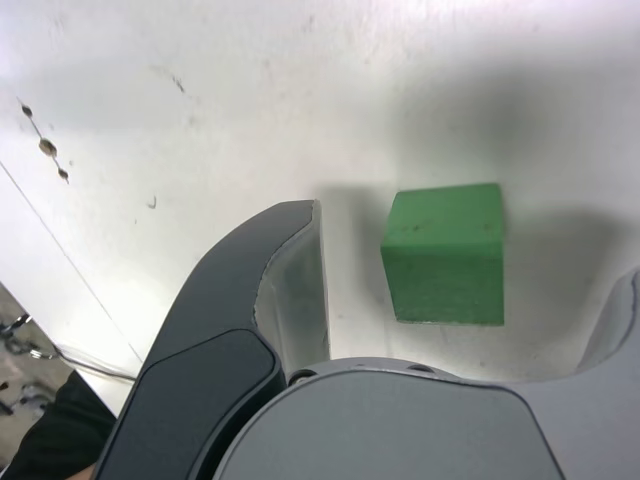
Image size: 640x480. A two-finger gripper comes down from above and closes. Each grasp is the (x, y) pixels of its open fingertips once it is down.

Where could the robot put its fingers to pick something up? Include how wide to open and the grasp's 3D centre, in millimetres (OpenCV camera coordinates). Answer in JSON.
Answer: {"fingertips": [[374, 242], [533, 239]], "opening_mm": 61, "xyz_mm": [53, 0, 157]}

